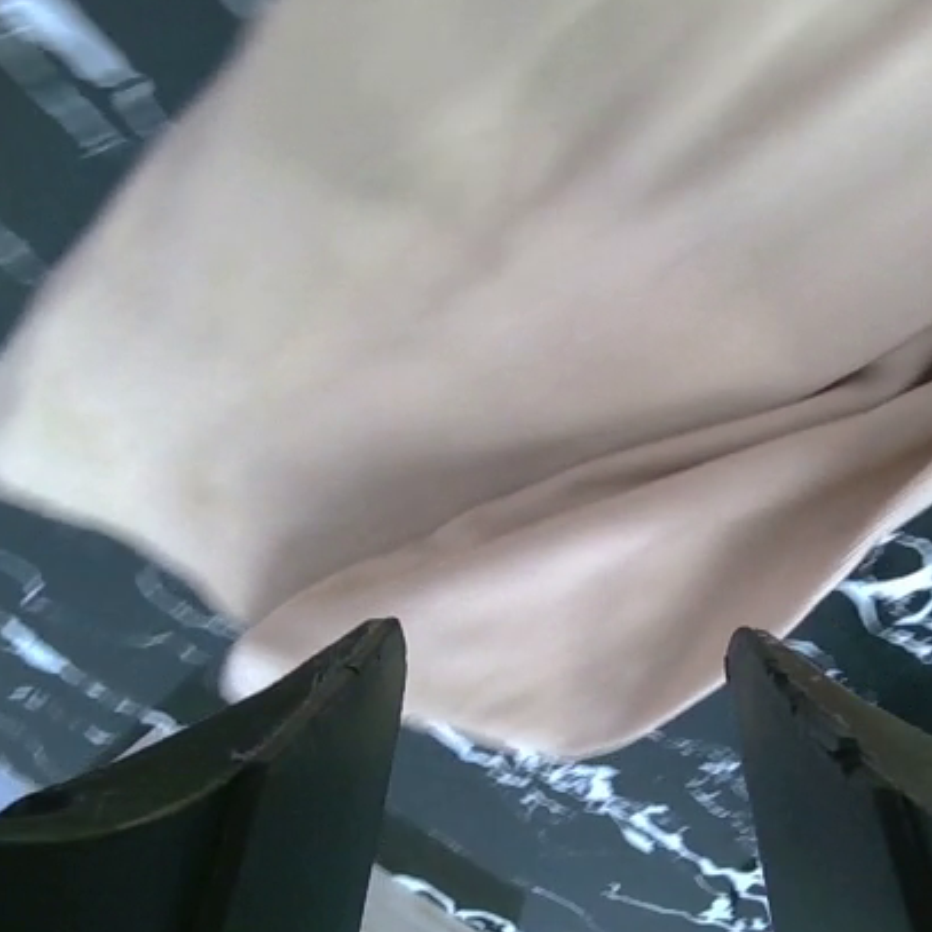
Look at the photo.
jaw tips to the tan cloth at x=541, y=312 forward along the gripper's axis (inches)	3.2
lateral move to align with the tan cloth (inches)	0.3 to the left
